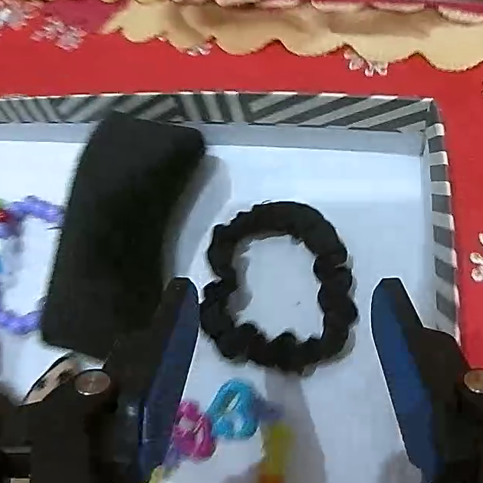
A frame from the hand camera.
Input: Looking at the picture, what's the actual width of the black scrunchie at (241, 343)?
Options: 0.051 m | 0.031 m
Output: 0.051 m
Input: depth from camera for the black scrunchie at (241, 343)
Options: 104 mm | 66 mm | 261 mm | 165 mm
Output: 165 mm
